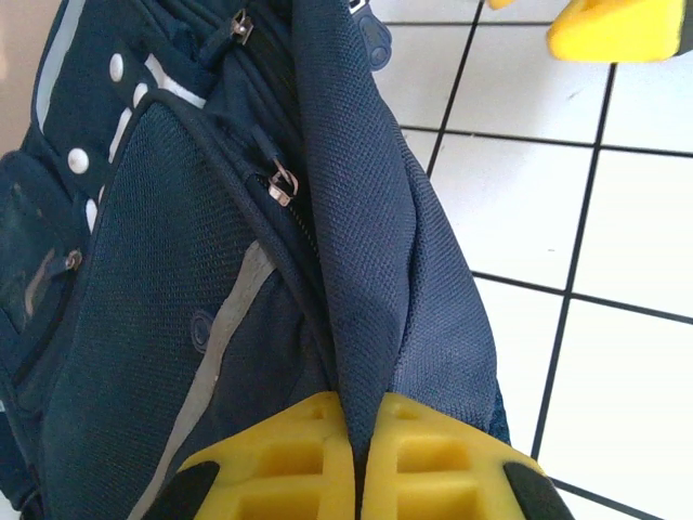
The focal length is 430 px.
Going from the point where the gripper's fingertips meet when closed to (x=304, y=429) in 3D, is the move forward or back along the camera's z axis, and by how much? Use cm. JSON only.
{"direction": "back", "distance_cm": 2.0}

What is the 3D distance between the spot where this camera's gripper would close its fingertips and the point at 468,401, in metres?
0.030

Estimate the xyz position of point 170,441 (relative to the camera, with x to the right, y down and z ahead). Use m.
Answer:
(-0.067, 0.069, 0.163)

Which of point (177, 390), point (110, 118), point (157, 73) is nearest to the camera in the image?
point (177, 390)

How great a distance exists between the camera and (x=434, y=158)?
0.301 m

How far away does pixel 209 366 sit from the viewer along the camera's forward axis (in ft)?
0.488

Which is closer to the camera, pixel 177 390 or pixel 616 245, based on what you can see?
pixel 177 390

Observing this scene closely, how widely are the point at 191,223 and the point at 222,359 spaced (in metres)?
0.050

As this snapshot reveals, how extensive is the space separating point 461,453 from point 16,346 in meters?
0.304

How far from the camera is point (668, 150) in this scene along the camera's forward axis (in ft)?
0.836

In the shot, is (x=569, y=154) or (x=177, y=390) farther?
(x=569, y=154)

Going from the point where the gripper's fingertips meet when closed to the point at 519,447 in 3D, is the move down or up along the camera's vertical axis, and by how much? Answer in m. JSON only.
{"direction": "down", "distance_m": 0.064}

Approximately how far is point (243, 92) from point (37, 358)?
216 mm

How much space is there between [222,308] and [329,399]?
2.72 inches

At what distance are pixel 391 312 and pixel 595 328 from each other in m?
0.198

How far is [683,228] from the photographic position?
0.238 metres

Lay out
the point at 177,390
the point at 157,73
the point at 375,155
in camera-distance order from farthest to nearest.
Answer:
the point at 157,73 > the point at 177,390 > the point at 375,155

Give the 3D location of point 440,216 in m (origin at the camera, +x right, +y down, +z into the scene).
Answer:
(0.024, -0.012, 0.107)

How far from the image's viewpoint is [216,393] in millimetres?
146

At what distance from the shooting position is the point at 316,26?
0.364 ft

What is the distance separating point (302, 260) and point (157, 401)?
0.312 feet

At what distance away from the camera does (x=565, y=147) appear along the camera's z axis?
274 mm

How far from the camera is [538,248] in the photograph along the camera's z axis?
0.258 m

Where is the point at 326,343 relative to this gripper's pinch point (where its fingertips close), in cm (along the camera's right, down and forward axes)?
(-0.6, -1.4, 1.2)

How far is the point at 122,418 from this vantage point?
180mm

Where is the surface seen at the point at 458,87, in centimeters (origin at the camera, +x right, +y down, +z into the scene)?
(8.4, -13.0, 31.5)
